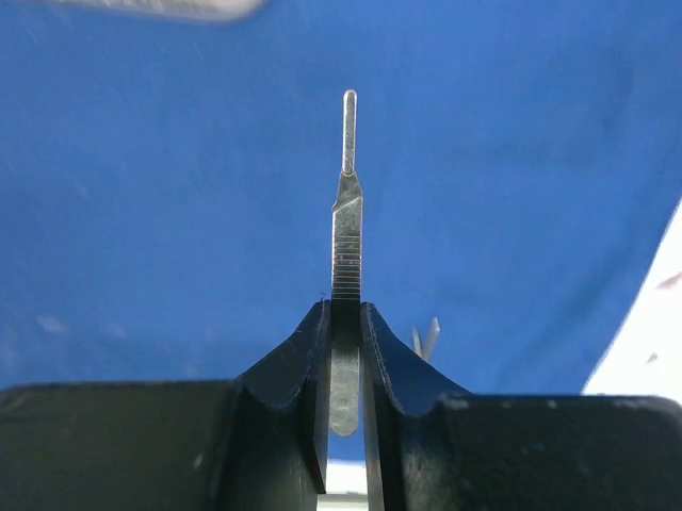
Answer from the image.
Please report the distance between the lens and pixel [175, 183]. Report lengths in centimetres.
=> 24.1 centimetres from the camera.
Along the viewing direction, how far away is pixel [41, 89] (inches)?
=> 8.5 inches.
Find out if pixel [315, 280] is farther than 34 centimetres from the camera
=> No
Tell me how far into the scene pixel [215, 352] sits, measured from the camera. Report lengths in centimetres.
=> Maybe 29.9 centimetres.
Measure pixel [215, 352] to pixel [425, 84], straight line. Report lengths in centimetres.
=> About 22.3 centimetres apart.
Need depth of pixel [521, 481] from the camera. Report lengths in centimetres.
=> 2.9 centimetres, roughly.
